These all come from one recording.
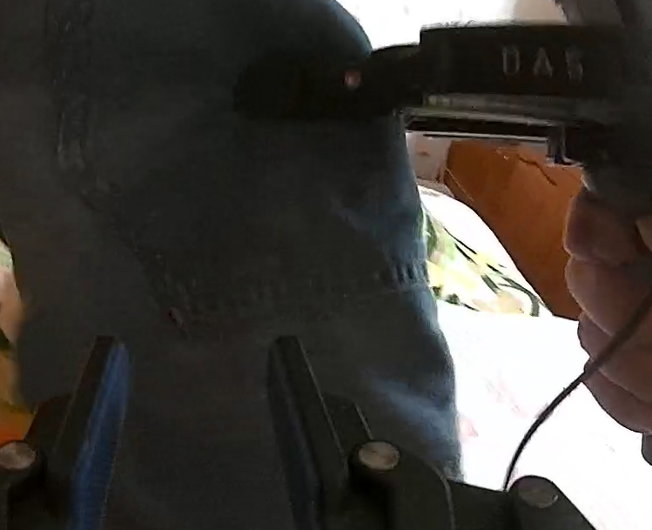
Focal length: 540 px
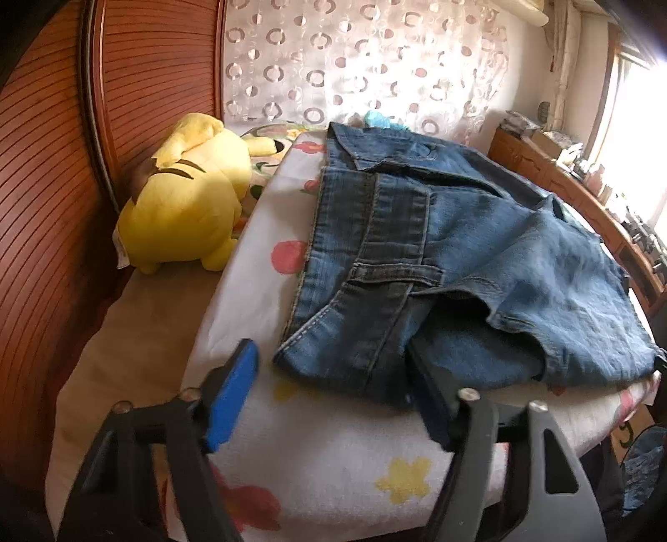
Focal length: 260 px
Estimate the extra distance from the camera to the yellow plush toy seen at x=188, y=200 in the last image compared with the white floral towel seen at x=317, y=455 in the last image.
The yellow plush toy seen at x=188, y=200 in the last image sits 252 mm further back.
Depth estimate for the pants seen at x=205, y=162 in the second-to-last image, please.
The depth is 148 mm.
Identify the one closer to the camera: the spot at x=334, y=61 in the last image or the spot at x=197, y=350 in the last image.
The spot at x=197, y=350 in the last image.
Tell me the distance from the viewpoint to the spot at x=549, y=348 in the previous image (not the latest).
563 mm.
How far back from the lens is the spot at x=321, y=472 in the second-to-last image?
The depth is 80 mm.
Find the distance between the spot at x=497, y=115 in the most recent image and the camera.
It's about 1542 mm away.
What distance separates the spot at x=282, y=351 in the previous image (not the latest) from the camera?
Its depth is about 113 mm.
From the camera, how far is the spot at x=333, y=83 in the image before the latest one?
It's about 150 mm away.
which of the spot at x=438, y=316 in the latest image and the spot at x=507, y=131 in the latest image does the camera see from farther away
It's the spot at x=507, y=131 in the latest image.
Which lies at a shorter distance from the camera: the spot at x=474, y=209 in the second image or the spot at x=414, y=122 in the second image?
The nearer one is the spot at x=474, y=209 in the second image.
